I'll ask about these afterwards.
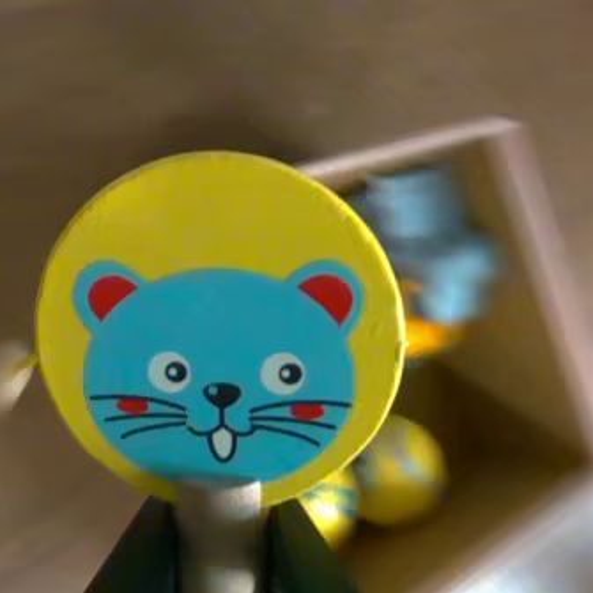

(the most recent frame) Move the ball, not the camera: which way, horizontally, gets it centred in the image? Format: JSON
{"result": "left"}
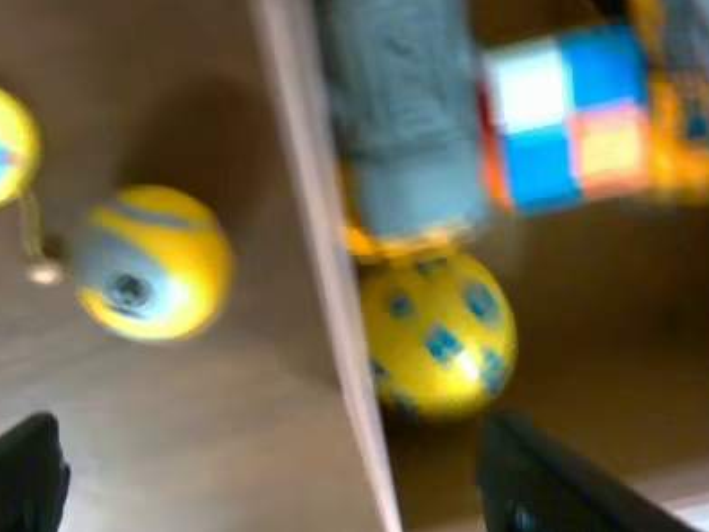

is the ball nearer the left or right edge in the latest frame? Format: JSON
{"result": "left"}
